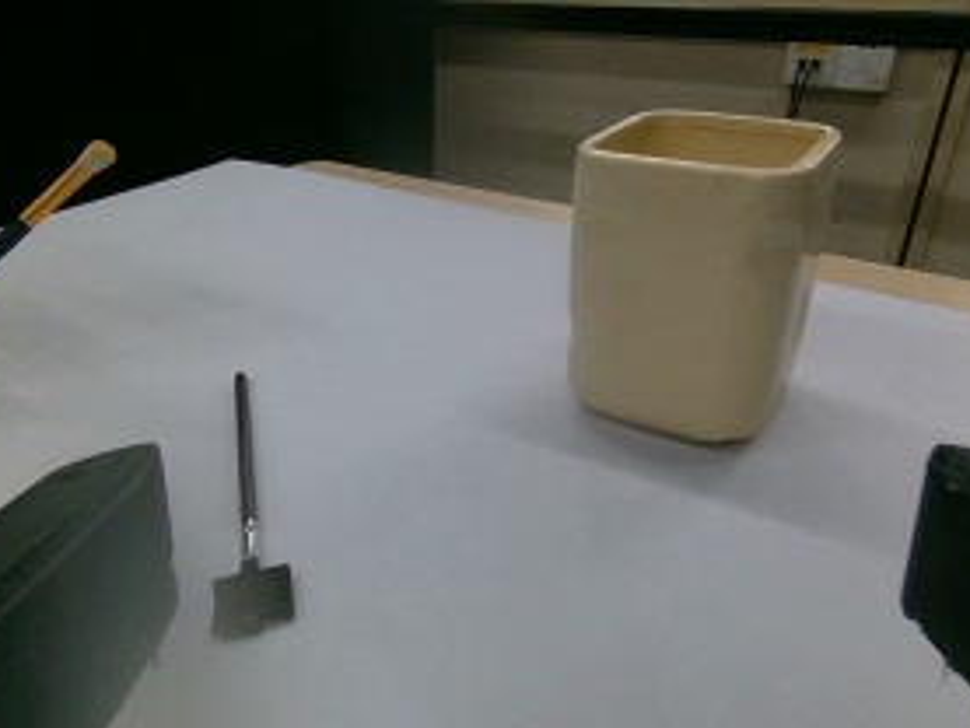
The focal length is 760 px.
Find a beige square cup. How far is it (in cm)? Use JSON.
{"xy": [698, 183], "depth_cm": 24.5}
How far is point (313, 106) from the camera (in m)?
1.254
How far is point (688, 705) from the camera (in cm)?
20.3
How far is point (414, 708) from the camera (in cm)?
20.6
